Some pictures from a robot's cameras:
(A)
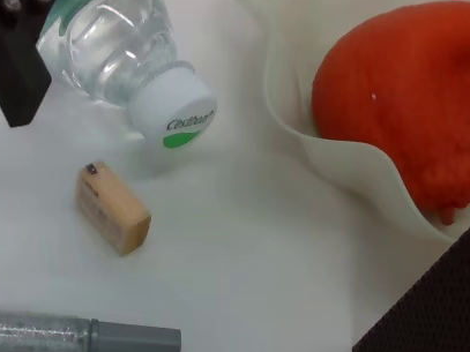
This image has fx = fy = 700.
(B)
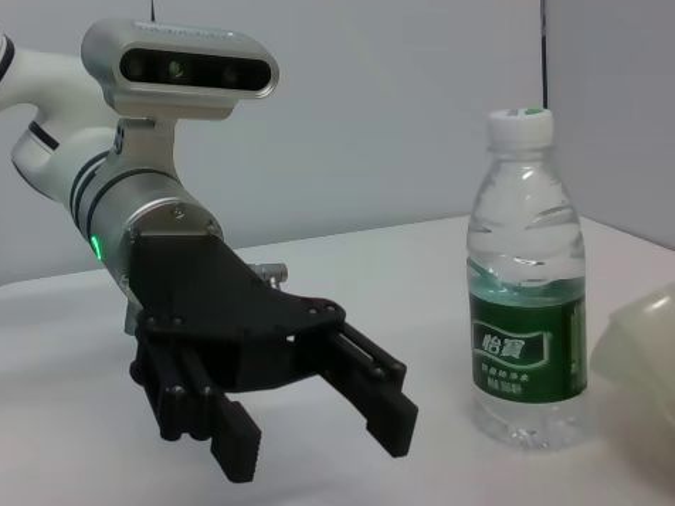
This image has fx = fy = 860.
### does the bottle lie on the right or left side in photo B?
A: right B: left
A: right

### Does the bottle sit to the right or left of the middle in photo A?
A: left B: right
A: left

